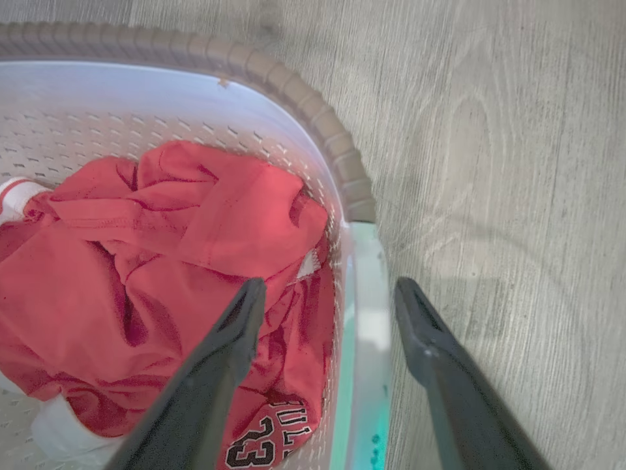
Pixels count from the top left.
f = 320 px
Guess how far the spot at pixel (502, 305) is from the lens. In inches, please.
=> It's about 9.4 inches away.
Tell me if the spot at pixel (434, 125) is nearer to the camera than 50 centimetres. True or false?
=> true
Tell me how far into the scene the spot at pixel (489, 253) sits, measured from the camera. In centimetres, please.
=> 24.2 centimetres.
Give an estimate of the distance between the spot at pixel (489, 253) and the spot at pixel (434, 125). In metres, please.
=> approx 0.109 metres
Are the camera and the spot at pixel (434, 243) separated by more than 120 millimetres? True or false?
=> true
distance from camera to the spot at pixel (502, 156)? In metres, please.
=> About 0.244 metres.
